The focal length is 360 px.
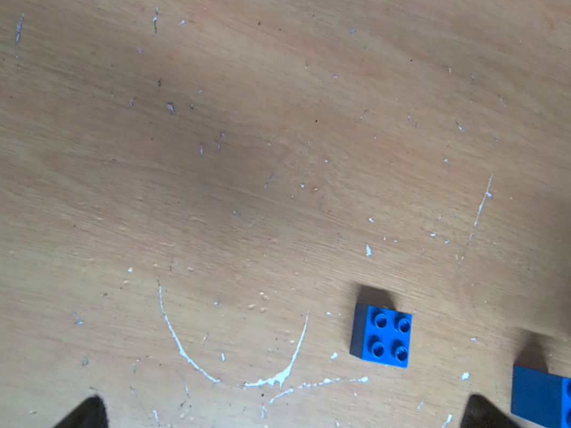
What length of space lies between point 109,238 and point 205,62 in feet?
0.434

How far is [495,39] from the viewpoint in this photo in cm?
32.7

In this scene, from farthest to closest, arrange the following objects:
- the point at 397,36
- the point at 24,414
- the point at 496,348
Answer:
the point at 397,36, the point at 496,348, the point at 24,414

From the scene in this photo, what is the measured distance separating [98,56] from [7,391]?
20.0 cm

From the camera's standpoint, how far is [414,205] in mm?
279

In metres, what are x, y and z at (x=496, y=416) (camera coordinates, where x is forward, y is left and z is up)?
(0.085, -0.049, -0.044)

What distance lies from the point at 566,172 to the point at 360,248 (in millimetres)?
206

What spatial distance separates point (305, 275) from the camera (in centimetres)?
25.0

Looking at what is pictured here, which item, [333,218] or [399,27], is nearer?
[333,218]

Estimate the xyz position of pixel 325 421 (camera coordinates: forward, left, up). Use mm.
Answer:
(238, -26, -127)

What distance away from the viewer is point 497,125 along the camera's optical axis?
31.0 centimetres

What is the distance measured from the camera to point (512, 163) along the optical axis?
12.09 inches

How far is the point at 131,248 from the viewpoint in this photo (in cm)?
22.5

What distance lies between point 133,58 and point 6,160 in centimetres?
10.1

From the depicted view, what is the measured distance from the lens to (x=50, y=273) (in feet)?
0.697

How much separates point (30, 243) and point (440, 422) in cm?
29.0

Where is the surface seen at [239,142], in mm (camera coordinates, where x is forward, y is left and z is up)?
(253, 32, 47)

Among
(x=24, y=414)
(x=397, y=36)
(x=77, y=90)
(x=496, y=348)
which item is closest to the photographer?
(x=24, y=414)

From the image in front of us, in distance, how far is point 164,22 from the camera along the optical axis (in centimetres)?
25.5

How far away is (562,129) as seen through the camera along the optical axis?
327mm

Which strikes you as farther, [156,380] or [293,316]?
[293,316]

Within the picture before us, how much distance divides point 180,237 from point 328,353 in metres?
0.122
